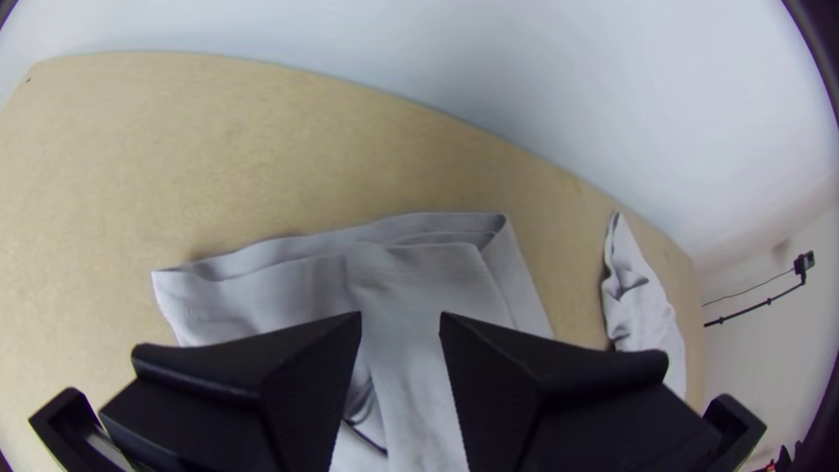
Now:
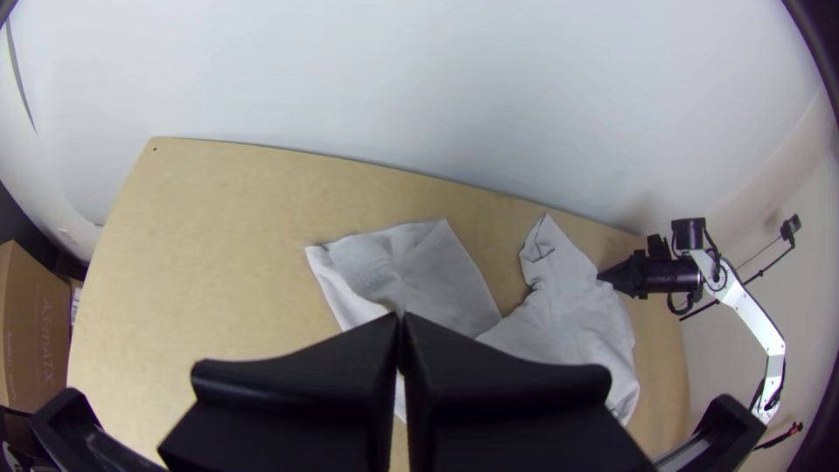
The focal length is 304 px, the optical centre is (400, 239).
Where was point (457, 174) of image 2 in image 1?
[504, 125]
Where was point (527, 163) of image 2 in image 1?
[614, 131]
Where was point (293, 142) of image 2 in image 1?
[203, 40]
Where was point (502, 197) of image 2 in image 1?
[568, 178]
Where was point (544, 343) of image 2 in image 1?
hidden
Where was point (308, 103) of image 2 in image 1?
out of view
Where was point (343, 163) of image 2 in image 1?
[289, 74]
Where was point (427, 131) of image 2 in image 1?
[472, 28]
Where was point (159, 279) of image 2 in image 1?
out of view
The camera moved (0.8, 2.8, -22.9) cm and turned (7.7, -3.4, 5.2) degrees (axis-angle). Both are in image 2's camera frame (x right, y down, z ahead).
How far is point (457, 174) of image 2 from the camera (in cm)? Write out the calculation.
Same point in image 1: (504, 125)
Lens distortion: too large to triangulate
Depth by eye ≈ 48.6 cm
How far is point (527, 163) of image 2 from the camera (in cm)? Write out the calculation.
Same point in image 1: (614, 131)
Lens distortion: too large to triangulate
Depth by eye ≈ 46.3 cm
